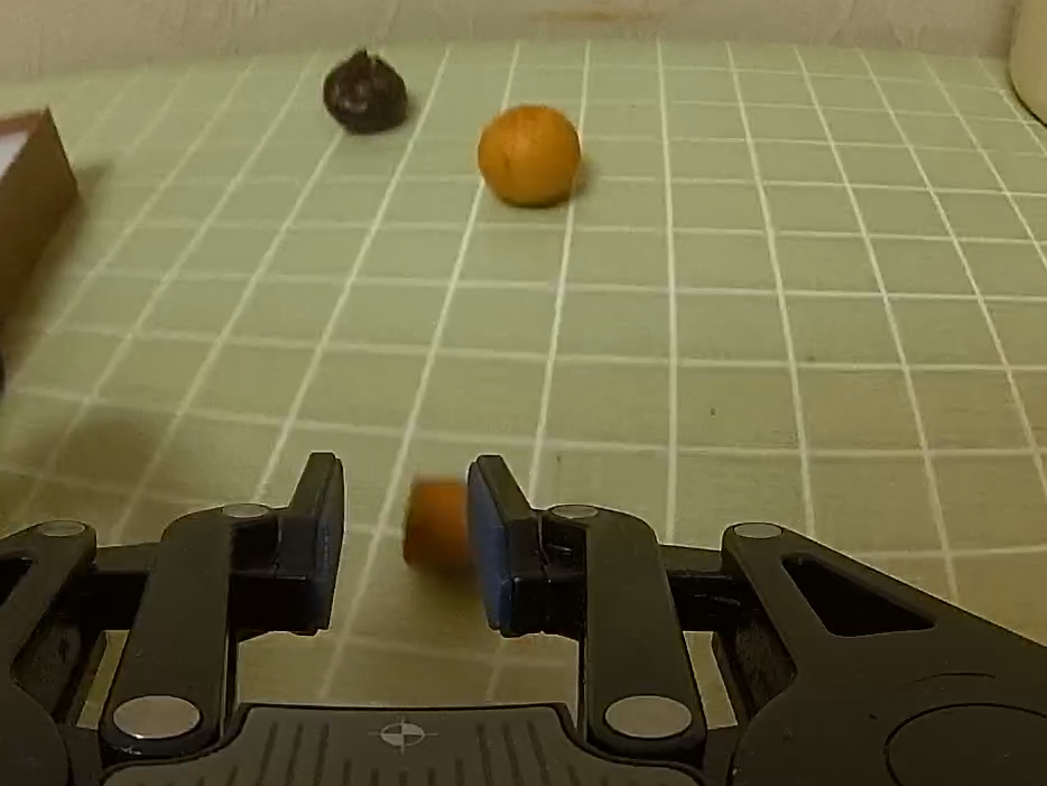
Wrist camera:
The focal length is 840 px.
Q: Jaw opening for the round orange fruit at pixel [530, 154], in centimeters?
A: 3.9 centimeters.
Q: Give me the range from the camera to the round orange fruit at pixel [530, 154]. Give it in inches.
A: 12.0 inches.
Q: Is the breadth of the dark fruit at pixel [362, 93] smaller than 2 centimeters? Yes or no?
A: No.
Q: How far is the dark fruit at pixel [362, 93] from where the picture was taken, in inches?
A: 15.1 inches.
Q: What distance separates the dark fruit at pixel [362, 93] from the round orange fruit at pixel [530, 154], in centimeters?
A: 10.9 centimeters.
